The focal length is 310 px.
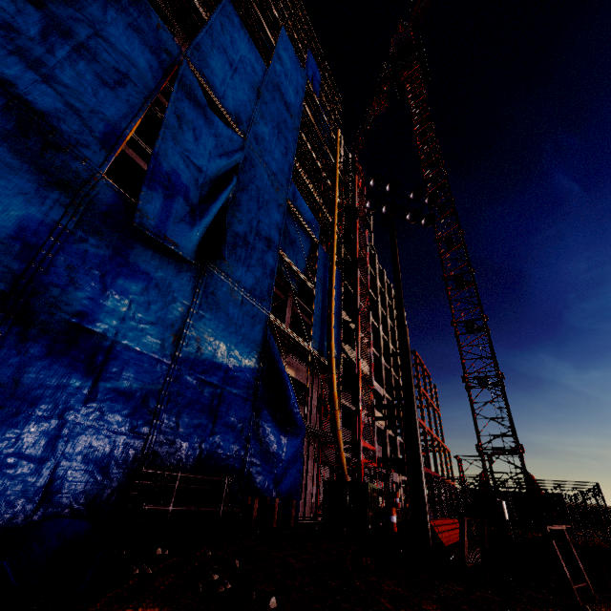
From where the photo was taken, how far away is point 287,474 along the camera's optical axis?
12.6 metres

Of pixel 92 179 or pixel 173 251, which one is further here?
pixel 173 251

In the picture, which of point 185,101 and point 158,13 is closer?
point 185,101

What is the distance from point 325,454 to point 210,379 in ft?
36.6

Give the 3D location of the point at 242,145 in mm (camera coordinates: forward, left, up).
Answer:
(14781, 3026, 7737)

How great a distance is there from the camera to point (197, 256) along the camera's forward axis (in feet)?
34.8

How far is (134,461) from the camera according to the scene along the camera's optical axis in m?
7.51

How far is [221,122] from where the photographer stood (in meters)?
13.3

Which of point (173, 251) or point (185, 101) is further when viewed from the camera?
point (185, 101)

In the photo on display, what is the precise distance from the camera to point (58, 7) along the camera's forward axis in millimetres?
8227

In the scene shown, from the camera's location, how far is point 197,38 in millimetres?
13508

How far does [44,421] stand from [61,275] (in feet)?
10.3

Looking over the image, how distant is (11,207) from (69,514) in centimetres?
645

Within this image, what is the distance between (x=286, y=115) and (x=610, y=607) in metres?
24.4

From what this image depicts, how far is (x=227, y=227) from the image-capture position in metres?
12.6

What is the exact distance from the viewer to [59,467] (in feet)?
20.5

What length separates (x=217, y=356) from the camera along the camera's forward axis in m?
10.7

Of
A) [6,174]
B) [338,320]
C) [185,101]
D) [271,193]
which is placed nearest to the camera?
[6,174]

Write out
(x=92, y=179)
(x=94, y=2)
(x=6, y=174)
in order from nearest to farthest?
(x=6, y=174) < (x=92, y=179) < (x=94, y=2)

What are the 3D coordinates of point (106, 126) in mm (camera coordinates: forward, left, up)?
(8742, 5696, 5122)

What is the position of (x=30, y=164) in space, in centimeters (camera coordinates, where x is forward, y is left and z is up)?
(688, 620, 317)

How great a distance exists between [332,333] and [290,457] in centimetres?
764

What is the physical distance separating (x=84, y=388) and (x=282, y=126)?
18843 millimetres
